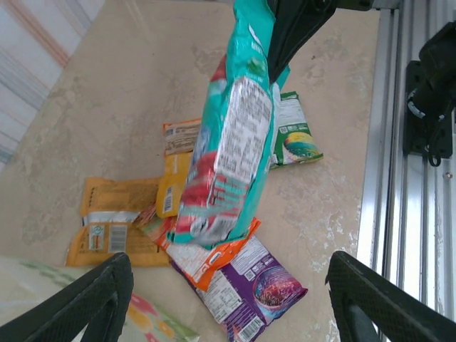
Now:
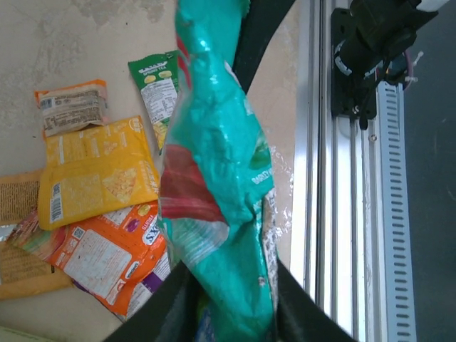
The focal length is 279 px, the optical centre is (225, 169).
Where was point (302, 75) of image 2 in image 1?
[374, 118]
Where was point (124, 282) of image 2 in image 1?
[208, 266]
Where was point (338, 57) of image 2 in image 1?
[411, 102]
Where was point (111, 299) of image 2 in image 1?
[196, 278]
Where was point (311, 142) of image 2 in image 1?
[381, 175]
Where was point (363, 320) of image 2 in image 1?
out of view
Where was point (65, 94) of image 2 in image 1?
[182, 126]
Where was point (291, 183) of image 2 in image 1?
[359, 209]
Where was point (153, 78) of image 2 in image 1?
hidden
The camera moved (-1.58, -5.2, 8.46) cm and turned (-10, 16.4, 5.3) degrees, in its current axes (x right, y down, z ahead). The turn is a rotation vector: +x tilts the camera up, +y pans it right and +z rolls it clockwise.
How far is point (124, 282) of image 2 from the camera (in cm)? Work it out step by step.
Same point in image 1: (208, 266)
Lens distortion: small
Without the rotation = (208, 266) rotated by (10, -16.4, -5.3) degrees = (134, 222)
Parallax in y = 222 - 282 = -60 px
Pixels from centre = 222 - 169 = 53 px
Depth = (focal length * move down - pixels from centre * move ahead) / parallax = (279 * (-5.2) - 53 * 8.46) / (-60) = (-1450.8 - 448.38) / (-60) = -1899.18 / (-60) = 31.7 cm
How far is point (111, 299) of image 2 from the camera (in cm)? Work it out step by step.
Same point in image 1: (196, 278)
Lens distortion: small
Without the rotation = (196, 278) rotated by (10, -16.4, -5.3) degrees = (123, 236)
Parallax in y = 236 - 299 = -63 px
Pixels from centre = 236 - 169 = 67 px
Depth = (focal length * move down - pixels from centre * move ahead) / parallax = (279 * (-5.2) - 67 * 8.46) / (-63) = (-1450.8 - 566.82) / (-63) = -2017.62 / (-63) = 32.0 cm
